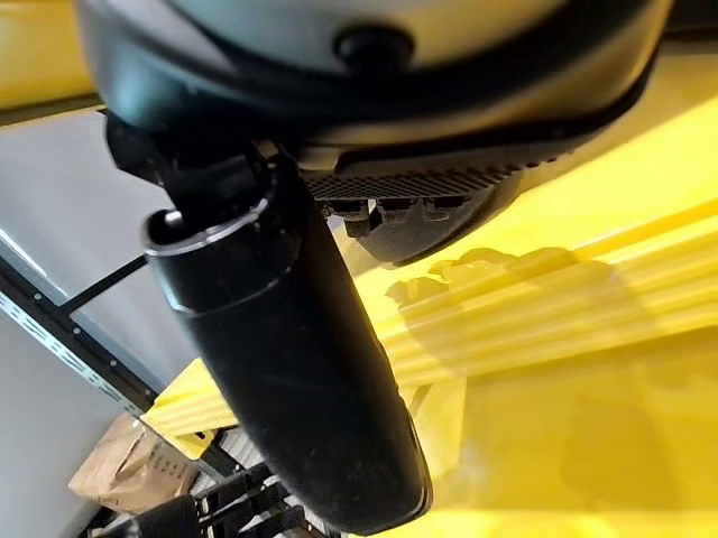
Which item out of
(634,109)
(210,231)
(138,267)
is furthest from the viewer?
(138,267)

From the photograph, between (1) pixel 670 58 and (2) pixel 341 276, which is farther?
(1) pixel 670 58

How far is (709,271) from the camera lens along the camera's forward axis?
4.97 inches

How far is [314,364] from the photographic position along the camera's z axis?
62 millimetres

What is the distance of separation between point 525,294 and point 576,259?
0.026 metres

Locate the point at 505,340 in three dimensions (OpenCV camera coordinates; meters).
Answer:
(0.075, 0.031, 0.173)

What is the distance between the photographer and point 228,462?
20.75 inches

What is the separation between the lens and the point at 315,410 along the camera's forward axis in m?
0.065

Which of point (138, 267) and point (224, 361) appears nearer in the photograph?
point (224, 361)

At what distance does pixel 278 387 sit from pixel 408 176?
47mm

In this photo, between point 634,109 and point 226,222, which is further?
point 634,109

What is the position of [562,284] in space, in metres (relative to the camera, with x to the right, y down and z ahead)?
(0.089, 0.002, 0.148)

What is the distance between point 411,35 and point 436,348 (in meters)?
0.167

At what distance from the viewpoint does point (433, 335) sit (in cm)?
18.6

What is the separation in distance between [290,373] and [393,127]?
0.046 metres

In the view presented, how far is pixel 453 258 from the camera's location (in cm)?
21.6

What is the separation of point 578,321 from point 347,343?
0.450 ft

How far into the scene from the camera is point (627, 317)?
0.148m

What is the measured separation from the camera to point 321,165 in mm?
61

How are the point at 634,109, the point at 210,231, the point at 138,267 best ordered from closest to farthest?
the point at 210,231
the point at 634,109
the point at 138,267

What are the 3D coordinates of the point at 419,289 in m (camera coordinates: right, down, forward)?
(0.039, 0.006, 0.215)

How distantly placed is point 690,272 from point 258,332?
0.162 meters

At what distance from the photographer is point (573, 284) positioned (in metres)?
0.146
